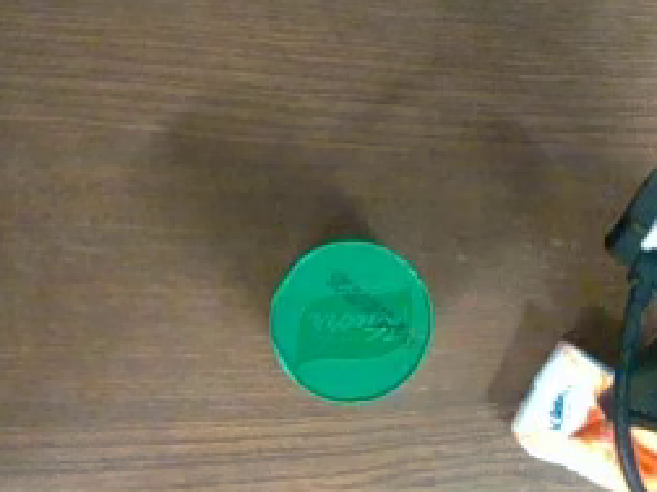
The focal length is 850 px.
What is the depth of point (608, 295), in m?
0.442
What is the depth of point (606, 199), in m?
0.444
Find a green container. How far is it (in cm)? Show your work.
Pixel: (350, 321)
Endpoints: (269, 322), (431, 322)
Apparent size = 431 - 269 = 162 px
True size ≈ 6.4 cm
Depth = focal length × true size / apparent size = 850 × 6.4 / 162 = 33.6 cm
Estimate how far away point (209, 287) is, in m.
0.413
